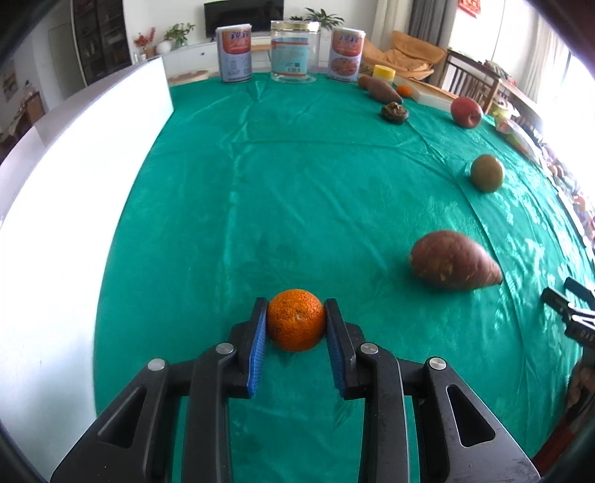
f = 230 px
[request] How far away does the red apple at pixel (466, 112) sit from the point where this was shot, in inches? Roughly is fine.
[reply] Around 11 in.
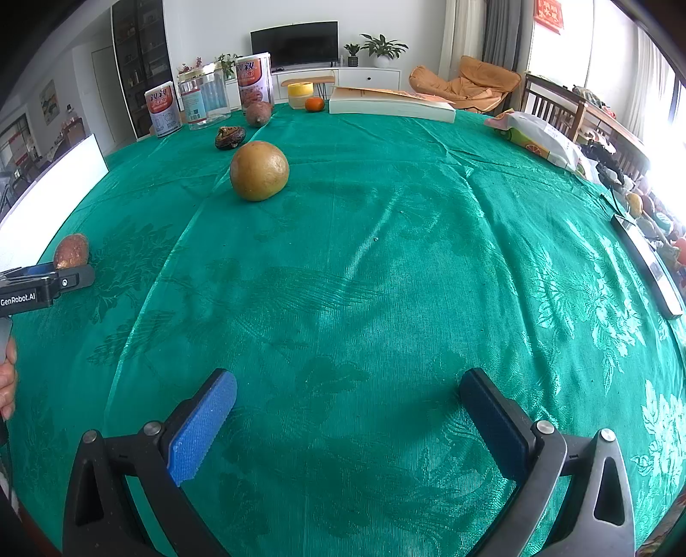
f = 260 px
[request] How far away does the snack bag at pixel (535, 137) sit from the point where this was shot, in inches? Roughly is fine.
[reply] Around 11 in.
